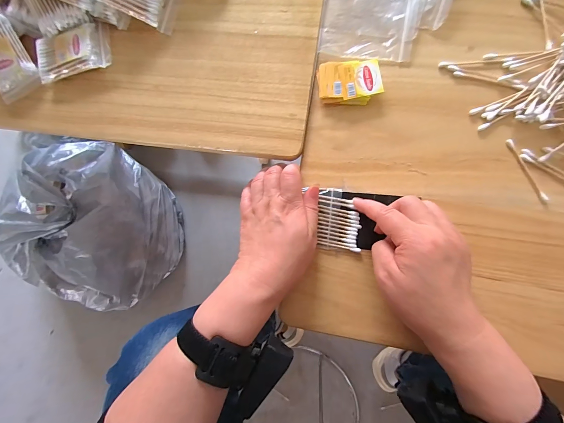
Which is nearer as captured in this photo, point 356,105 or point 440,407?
point 440,407

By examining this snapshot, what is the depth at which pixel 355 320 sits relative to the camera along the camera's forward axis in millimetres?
294

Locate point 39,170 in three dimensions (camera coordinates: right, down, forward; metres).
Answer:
(-0.619, -0.105, 0.700)

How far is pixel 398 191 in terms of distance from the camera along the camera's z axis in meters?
0.29

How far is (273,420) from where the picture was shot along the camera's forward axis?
809 mm

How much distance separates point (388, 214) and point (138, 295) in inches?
29.91

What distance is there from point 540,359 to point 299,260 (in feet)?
0.83

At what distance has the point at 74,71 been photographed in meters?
0.34

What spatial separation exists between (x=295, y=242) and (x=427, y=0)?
0.30 metres

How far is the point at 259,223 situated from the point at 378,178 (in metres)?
0.14

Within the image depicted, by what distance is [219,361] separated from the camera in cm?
23.0

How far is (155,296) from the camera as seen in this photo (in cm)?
88.6

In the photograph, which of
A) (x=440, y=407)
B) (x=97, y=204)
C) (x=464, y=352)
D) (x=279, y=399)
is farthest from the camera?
(x=279, y=399)

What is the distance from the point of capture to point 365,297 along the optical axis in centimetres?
29.2

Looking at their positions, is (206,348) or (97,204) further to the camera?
(97,204)

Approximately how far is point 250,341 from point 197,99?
27.2 centimetres

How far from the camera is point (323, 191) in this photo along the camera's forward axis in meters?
0.30

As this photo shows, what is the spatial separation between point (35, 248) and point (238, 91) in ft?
2.45

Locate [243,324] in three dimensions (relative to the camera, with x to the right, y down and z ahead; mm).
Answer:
(-33, 98, 238)

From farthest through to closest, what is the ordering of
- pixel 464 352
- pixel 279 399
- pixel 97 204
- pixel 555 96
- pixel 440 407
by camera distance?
pixel 279 399
pixel 97 204
pixel 555 96
pixel 440 407
pixel 464 352

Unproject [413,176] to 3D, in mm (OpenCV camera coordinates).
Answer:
(141, -38, 294)

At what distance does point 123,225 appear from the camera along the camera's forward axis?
27.83 inches
